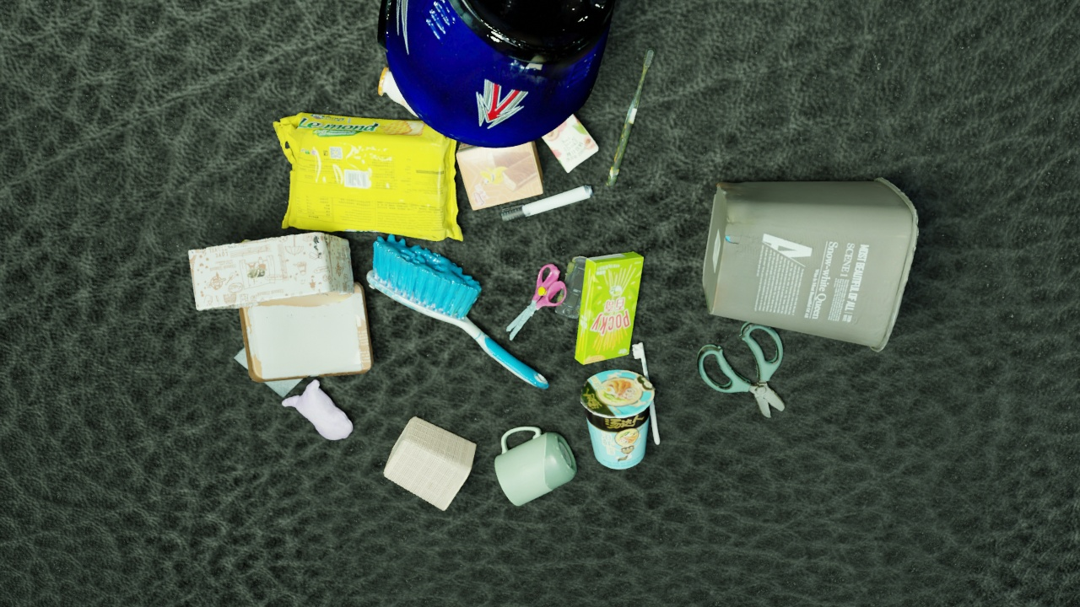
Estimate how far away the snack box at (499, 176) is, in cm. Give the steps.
Edges: (460, 174), (542, 175)
Actual size: about 10.6 cm
Size in the image = sqrt((542 - 460)^2 + (175 - 174)^2) = 82 px
Focal length: about 770 px
Depth = focal length * actual size / size in the image = 770 * 10.6 / 82 = 99.5 cm
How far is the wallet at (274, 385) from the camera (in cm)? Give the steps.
Edges: (233, 356), (293, 389)
Actual size: about 10.2 cm
Size in the image = sqrt((293 - 233)^2 + (389 - 356)^2) = 68 px
Depth = focal length * actual size / size in the image = 770 * 10.2 / 68 = 115.5 cm
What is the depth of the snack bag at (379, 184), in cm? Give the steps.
Edges: (277, 137), (456, 149)
Actual size: about 23.8 cm
Size in the image = sqrt((456 - 277)^2 + (149 - 137)^2) = 179 px
Depth = focal length * actual size / size in the image = 770 * 23.8 / 179 = 102.4 cm
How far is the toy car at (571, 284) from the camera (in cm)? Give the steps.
Edges: (575, 256), (567, 317)
Actual size: about 8.8 cm
Size in the image = sqrt((575 - 567)^2 + (317 - 256)^2) = 62 px
Depth = focal length * actual size / size in the image = 770 * 8.8 / 62 = 109.3 cm
